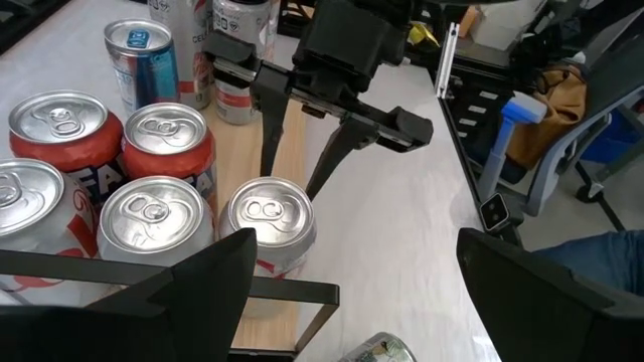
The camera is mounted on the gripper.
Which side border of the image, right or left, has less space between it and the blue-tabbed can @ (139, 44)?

left

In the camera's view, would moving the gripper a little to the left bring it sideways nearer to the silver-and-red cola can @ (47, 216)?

yes

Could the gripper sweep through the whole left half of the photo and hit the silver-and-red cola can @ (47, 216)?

yes

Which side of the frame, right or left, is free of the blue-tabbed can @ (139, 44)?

right

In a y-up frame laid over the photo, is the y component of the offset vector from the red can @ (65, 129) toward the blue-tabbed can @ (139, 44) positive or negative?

positive

